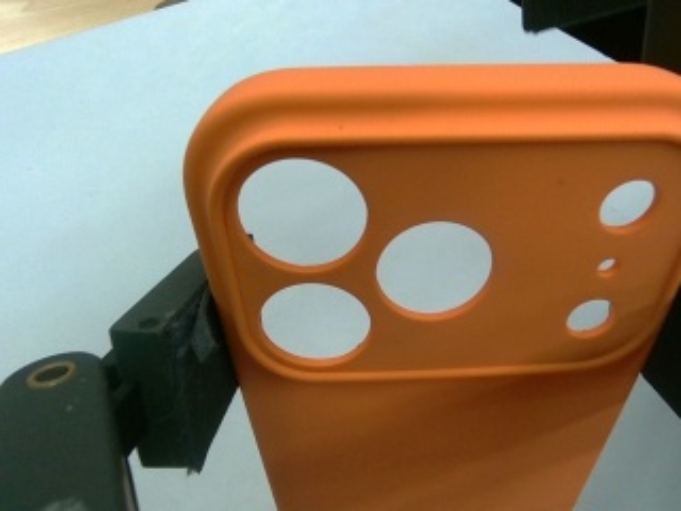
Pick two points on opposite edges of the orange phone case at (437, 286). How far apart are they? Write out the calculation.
Real span ≈ 7.2 cm
Endpoints: (211, 286), (677, 286)
Span in pixels = 677 − 211 = 466 px
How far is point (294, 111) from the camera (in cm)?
5.2
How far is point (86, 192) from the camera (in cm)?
23.7
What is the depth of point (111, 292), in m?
0.209
